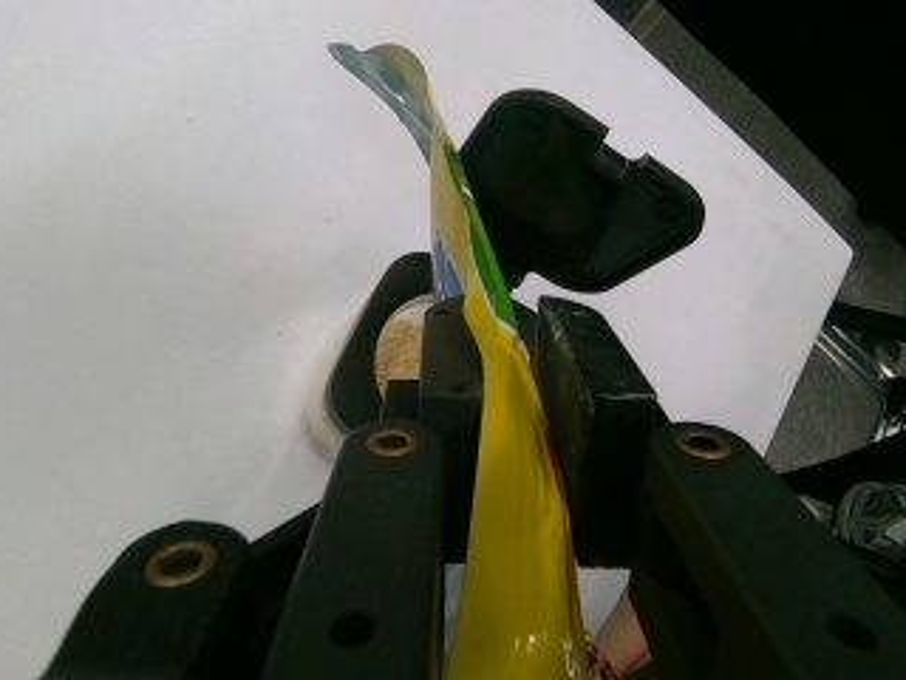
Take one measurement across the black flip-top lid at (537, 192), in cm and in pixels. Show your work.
Actual size ≈ 7.3 cm
Opposite edges: (464, 142), (646, 267)
Apparent size = √((646 - 464)² + (267 - 142)²) = 221 px
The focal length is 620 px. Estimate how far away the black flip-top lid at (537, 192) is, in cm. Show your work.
Depth = focal length · actual size / apparent size = 620 · 7.3 / 221 = 20.5 cm
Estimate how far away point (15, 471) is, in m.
0.236
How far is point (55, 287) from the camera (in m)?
0.257
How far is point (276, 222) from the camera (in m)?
0.298
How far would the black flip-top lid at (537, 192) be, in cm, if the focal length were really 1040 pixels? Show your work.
Depth = focal length · actual size / apparent size = 1040 · 7.3 / 221 = 34.4 cm
